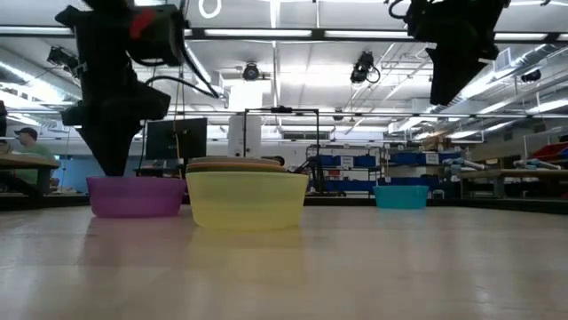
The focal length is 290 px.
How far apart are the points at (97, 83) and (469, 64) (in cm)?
47.2
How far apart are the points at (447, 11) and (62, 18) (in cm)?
49.7
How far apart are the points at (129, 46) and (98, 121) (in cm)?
11.2
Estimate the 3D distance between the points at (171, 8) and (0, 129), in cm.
29.5
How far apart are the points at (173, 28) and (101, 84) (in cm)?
11.4
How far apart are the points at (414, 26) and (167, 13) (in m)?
0.339
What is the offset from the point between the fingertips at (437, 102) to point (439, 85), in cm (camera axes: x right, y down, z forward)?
-1.3, -1.8, -2.9
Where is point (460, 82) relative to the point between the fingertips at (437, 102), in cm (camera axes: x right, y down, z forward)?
2.8, -2.8, -0.8
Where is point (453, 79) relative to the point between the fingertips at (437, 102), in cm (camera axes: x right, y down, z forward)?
-0.3, -2.2, -4.6
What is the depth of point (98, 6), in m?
0.383
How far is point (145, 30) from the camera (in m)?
0.356
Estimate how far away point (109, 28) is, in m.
0.366
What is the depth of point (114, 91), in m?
0.373
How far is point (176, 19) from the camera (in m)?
0.385
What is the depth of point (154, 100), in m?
0.349
